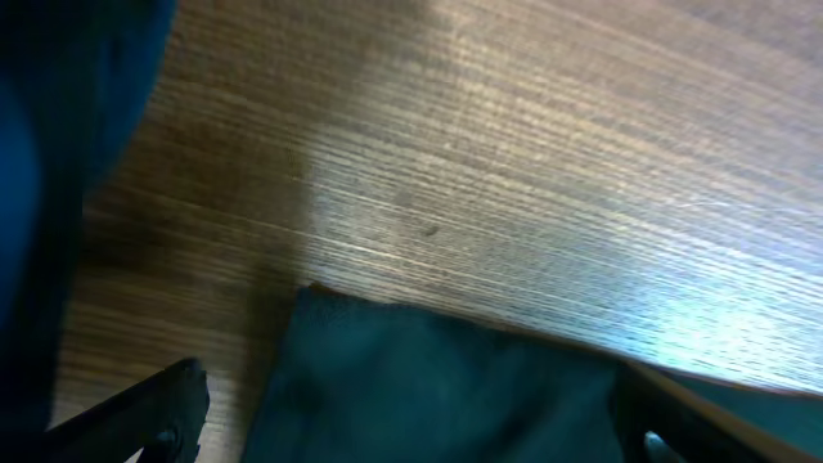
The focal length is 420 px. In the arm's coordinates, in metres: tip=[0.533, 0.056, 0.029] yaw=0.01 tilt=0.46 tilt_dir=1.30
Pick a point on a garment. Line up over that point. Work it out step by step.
Garment: pixel (404, 385)
Going straight down, the gripper lands at: (392, 335)
Error right in the image ≈ 0.005 m
Error up in the image ≈ -0.016 m
Image right, in the arm's axes = (cos(yaw), sin(yaw)) = (cos(0.01), sin(0.01)) = (1.000, 0.010)
Image up, in the arm's axes = (-sin(yaw), cos(yaw)) = (-0.010, 1.000)
Move = error right * image right + error up * image up = 0.005 * (1.000, 0.010) + (-0.016) * (-0.010, 1.000) = (0.005, -0.016) m
Target = tip + move = (0.533, 0.056) + (0.005, -0.016) = (0.538, 0.040) m
Distance to move = sqrt(0.005^2 + (-0.016)^2) = 0.017 m
Lined up before the move (within 0.02 m)? 0.017 < 0.02, so yes
